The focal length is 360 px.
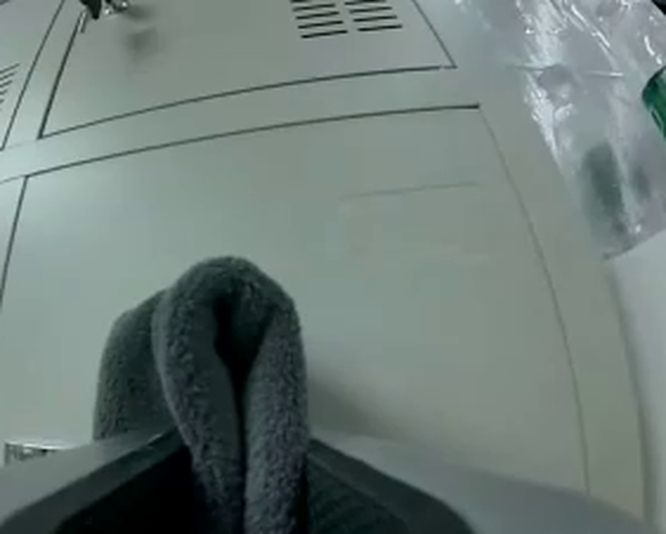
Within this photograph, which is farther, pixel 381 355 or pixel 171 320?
pixel 381 355

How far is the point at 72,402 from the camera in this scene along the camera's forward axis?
0.394 feet

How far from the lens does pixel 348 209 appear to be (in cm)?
16.1

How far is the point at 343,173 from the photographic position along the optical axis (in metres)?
0.17

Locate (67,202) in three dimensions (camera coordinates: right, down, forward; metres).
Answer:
(-0.138, -0.035, 0.152)

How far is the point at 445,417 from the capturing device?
0.14 metres

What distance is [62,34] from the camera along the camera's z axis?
0.20 meters

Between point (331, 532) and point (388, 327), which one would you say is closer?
point (331, 532)

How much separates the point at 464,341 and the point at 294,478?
8.9 centimetres

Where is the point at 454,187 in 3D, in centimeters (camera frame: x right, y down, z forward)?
(5.8, -3.6, 16.8)

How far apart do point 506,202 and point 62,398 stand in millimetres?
221

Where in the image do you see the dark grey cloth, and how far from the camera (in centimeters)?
(227, 459), 8.3 centimeters

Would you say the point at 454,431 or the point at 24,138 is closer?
the point at 454,431

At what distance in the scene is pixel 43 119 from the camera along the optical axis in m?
0.17

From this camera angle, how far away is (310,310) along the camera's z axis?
0.14 metres

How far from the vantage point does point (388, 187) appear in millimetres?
166

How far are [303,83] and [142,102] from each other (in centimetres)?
9.6

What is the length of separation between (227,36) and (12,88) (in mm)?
176
